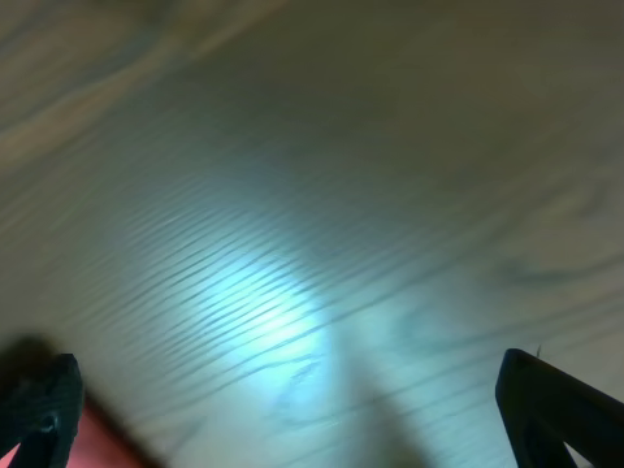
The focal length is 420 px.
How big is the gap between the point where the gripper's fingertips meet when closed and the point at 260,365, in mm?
173

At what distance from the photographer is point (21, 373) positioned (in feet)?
0.795

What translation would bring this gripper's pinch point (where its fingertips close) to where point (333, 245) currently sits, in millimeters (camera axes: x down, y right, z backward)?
(-28, 18, -142)

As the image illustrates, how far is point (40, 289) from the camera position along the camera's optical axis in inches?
8.89

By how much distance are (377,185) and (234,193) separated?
7.6 cm

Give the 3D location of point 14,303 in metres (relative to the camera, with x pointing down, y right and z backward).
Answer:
(0.039, -0.168, -0.227)

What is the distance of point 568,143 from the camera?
0.233m

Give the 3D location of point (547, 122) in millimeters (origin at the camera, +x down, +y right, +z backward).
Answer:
(-58, 123, -228)

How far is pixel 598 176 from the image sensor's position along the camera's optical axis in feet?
0.794

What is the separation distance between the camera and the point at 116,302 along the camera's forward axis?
234mm

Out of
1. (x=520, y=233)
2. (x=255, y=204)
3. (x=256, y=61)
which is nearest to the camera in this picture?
(x=256, y=61)

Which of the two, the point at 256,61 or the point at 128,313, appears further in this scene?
the point at 128,313

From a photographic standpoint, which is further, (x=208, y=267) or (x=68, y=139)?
(x=208, y=267)

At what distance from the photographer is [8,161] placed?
20.1 cm

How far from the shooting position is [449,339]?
0.882ft

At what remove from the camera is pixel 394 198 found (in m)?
0.232

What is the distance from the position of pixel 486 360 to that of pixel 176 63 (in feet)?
0.833

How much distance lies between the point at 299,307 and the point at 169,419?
115 mm

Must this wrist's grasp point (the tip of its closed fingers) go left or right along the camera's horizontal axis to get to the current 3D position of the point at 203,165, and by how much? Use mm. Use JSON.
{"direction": "left", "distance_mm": 50}

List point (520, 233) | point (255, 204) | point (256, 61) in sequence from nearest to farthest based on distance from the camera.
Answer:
1. point (256, 61)
2. point (255, 204)
3. point (520, 233)

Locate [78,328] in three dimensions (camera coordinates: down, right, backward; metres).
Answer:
(0.055, -0.136, -0.236)

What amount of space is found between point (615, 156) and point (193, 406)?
28.7 centimetres

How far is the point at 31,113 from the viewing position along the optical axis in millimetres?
195

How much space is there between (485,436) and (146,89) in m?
0.310

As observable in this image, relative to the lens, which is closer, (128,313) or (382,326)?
(128,313)

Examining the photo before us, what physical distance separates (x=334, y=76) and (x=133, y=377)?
210 millimetres

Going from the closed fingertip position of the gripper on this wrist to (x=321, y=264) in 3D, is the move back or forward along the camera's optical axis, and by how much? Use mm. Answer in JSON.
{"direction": "forward", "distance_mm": 146}
